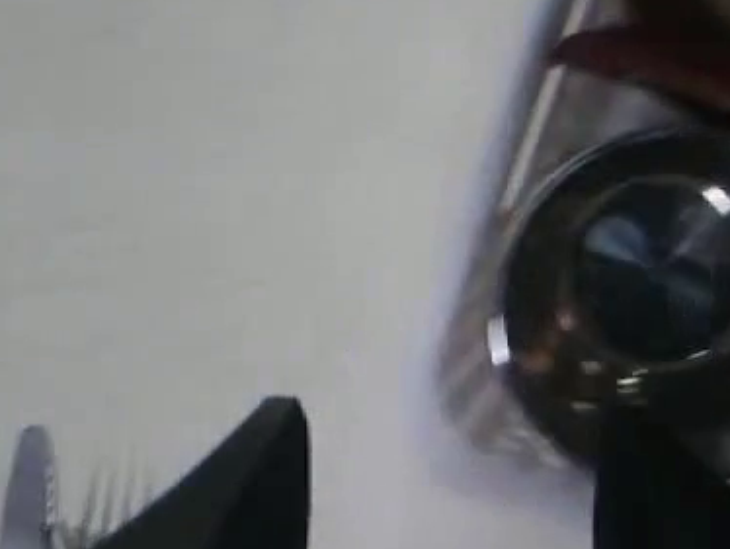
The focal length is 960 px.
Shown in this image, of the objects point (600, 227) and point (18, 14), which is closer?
point (600, 227)

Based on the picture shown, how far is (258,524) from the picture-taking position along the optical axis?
94 millimetres

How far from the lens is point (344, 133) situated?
0.880 feet

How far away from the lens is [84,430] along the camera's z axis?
0.299 m

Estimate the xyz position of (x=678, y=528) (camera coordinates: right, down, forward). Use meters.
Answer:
(0.028, 0.023, 0.087)

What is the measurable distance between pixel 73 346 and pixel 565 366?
147 mm

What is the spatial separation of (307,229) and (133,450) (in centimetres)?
8.6

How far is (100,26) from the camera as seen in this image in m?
0.284

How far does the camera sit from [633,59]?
24.2 centimetres

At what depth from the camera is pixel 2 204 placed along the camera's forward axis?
29.7 centimetres

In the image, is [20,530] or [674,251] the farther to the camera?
[20,530]

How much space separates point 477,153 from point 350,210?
39 millimetres

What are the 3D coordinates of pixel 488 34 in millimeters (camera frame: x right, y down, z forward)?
(33, -64, 254)

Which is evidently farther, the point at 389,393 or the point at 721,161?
the point at 389,393

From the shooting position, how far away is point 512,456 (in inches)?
10.46

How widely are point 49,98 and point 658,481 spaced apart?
242mm

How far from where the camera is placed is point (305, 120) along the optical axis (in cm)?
27.1

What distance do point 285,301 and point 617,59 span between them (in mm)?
114

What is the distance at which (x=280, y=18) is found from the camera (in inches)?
10.62

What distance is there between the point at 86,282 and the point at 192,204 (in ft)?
0.134

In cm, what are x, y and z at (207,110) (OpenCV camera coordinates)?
(-4.5, -4.7, 27.8)
